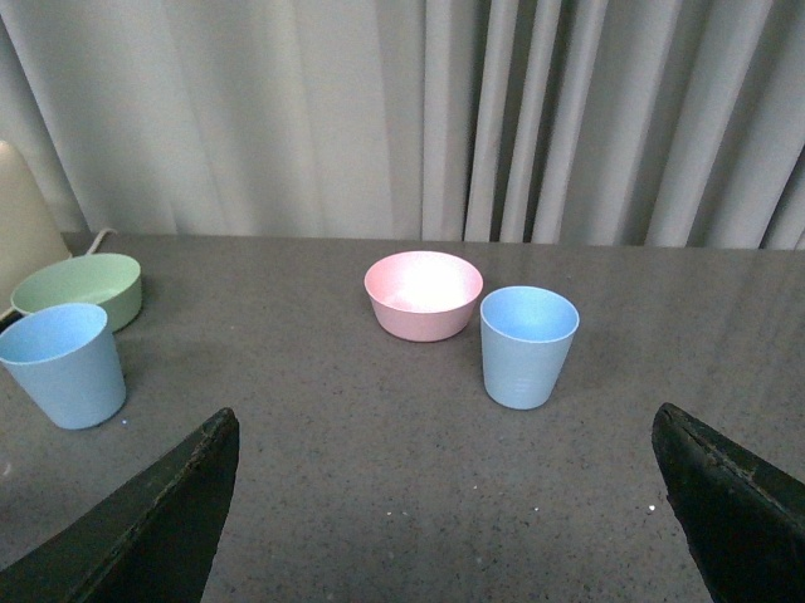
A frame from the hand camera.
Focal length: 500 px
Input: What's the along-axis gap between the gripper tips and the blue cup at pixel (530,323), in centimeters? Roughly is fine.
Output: 29 centimeters.
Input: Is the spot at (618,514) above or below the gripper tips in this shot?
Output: Below.
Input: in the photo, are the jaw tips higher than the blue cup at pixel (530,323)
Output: No.
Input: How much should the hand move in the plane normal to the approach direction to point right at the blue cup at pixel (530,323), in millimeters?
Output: Right 101 millimeters and down 160 millimeters.
